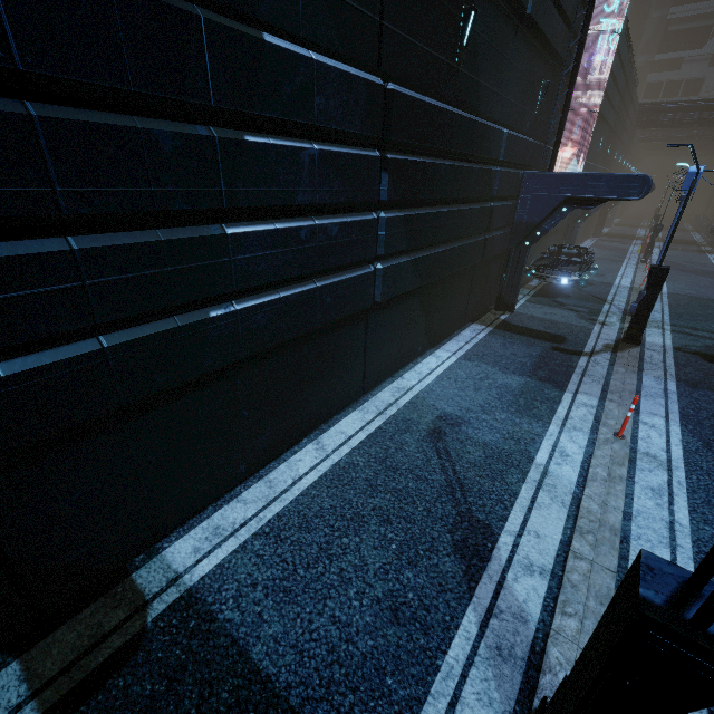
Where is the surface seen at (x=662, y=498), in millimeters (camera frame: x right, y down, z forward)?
(5048, 2335, 5906)

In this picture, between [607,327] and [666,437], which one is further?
[607,327]

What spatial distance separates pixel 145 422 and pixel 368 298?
4240 mm

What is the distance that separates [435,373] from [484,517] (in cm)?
450

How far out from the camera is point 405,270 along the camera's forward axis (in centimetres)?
768

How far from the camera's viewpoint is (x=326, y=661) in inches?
148

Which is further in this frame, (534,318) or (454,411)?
(534,318)

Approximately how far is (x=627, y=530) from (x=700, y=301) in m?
16.8

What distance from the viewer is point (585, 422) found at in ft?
25.5

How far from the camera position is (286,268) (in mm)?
4977

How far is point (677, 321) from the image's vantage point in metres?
13.8

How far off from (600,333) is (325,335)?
10903 millimetres

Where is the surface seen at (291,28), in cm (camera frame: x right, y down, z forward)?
(-77, -389, 423)

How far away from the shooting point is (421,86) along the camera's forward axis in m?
6.56

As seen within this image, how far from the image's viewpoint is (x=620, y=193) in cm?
1080

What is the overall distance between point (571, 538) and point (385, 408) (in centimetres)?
399

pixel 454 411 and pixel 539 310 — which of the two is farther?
pixel 539 310

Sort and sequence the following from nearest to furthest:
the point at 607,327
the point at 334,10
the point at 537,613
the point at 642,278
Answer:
the point at 537,613
the point at 334,10
the point at 607,327
the point at 642,278

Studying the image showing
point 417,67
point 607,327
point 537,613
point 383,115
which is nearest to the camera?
point 537,613

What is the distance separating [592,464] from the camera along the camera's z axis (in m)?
6.53

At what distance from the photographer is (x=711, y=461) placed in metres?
6.75

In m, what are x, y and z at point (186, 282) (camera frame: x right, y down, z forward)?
(-1.86, -0.81, 3.90)

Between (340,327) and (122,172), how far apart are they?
4.18 meters
